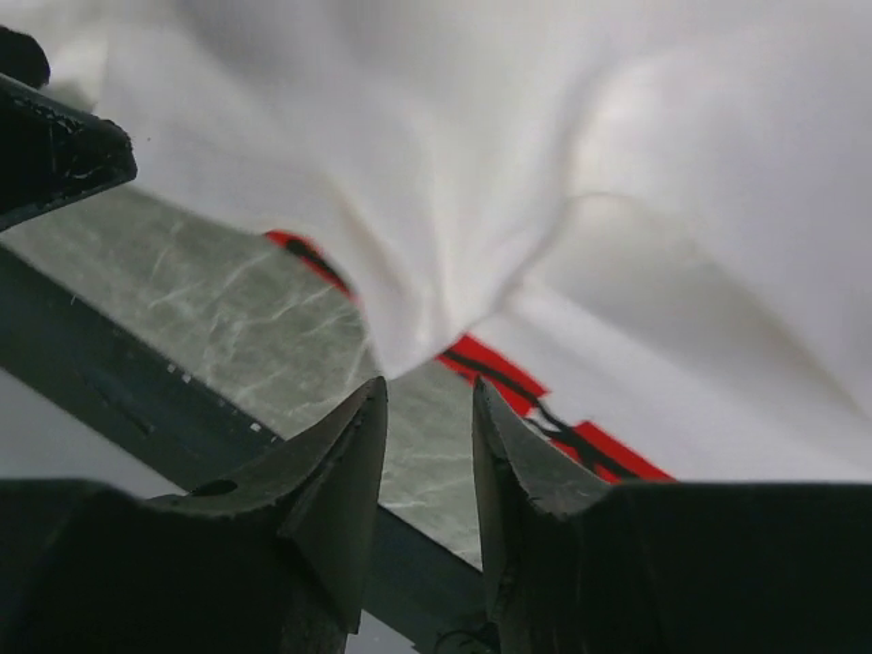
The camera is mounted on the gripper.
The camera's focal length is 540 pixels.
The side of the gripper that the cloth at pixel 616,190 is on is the right.
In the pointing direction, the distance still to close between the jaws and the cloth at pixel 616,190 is 8 cm.
